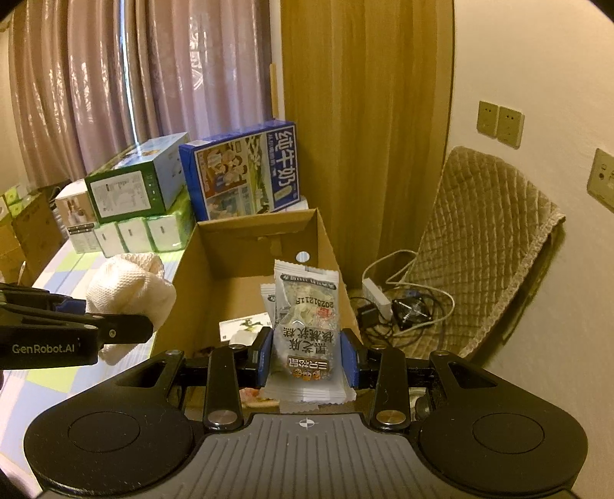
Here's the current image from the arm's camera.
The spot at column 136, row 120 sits 48 in from the camera.
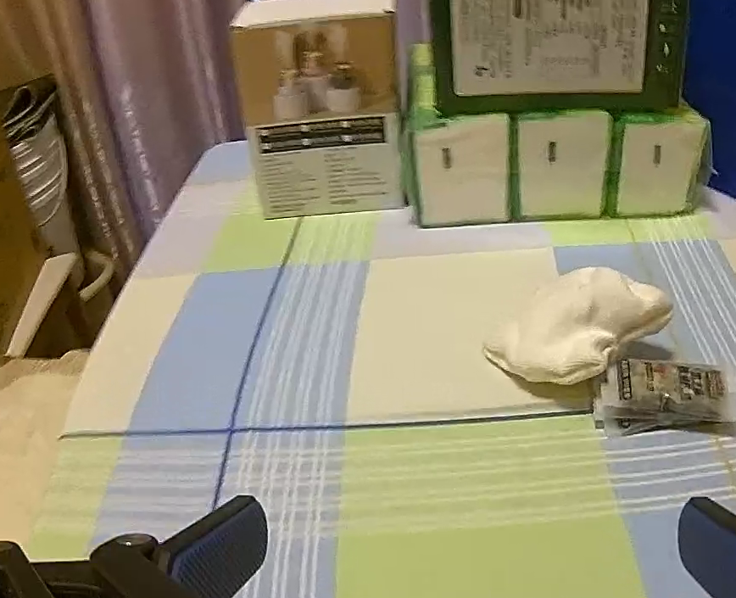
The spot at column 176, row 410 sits 16 in from the camera.
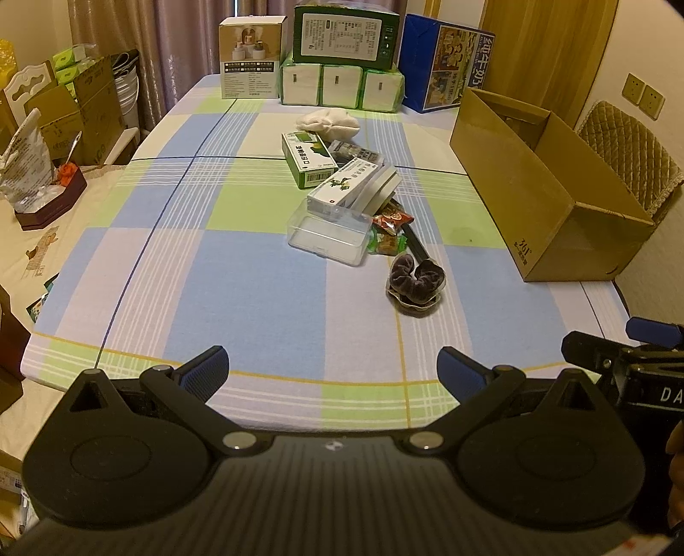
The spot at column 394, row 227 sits 15 in from the camera.
